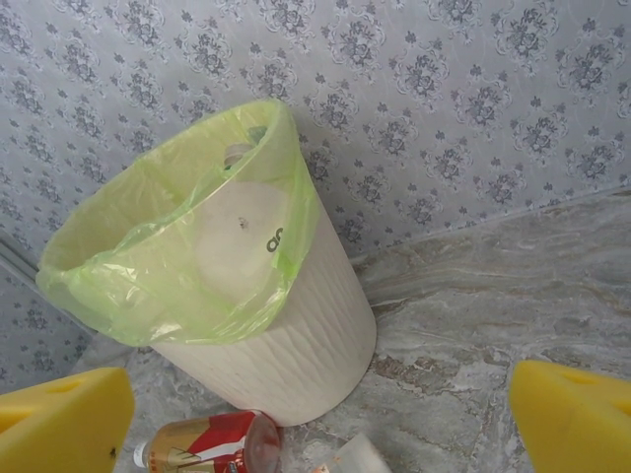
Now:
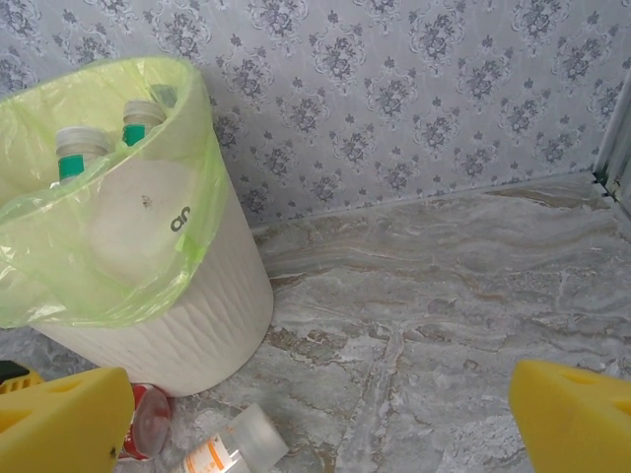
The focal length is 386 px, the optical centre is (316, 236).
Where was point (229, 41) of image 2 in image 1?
[314, 80]
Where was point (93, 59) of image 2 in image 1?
[201, 117]
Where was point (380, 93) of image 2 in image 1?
[469, 103]
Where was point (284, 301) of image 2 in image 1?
[387, 328]
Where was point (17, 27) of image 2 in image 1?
[146, 103]
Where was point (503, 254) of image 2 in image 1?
out of view
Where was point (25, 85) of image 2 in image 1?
[152, 148]
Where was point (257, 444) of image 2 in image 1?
out of view
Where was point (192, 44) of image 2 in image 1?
[282, 89]
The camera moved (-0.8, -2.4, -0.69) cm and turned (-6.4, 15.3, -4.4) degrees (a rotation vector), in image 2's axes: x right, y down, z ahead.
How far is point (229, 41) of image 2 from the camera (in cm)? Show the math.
Match in image 1: (314, 80)
Lens distortion: small
With the camera's turn undone = (314, 80) rotated by (6.4, -15.3, 4.4) degrees = (220, 17)
Shift in y = 17 - 41 = -24 px
Pixels from centre = 17 - 236 = -219 px
Depth = (focal length · move down - pixels from centre · move ahead) / shift = (386 · (-2.4) - (-219) · (-0.69)) / (-24) = (-926.4 - 151.11) / (-24) = -1077.51 / (-24) = 44.9 cm
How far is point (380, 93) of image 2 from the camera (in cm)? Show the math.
Match in image 1: (469, 103)
Lens distortion: small
With the camera's turn undone = (469, 103) rotated by (6.4, -15.3, 4.4) degrees = (374, 72)
Shift in y = 72 - 93 = -21 px
Pixels from centre = 72 - 236 = -164 px
Depth = (focal length · move down - pixels from centre · move ahead) / shift = (386 · (-2.4) - (-164) · (-0.69)) / (-21) = (-926.4 - 113.16) / (-21) = -1039.56 / (-21) = 49.5 cm
